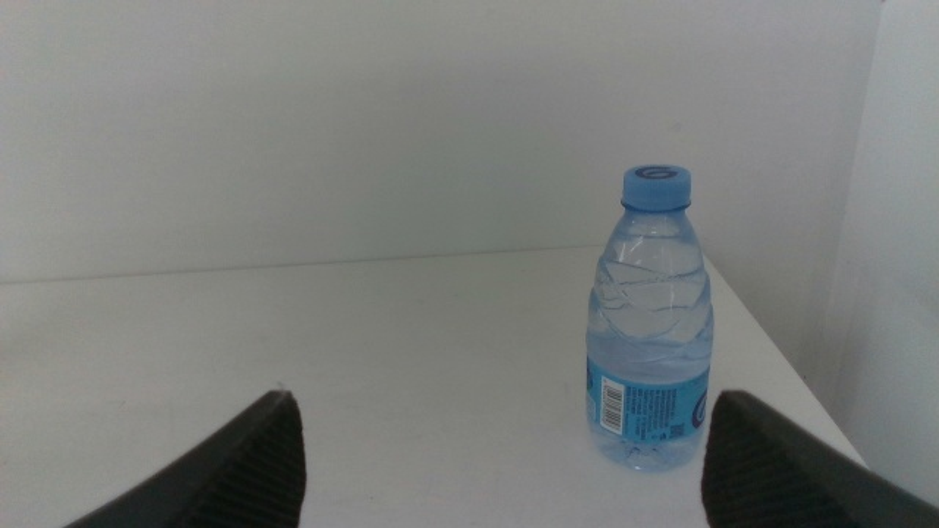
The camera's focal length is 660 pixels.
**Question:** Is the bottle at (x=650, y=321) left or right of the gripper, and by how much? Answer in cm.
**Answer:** From here, 8.4 cm right.

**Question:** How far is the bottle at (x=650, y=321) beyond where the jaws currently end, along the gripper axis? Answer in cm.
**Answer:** Looks like 20.4 cm.

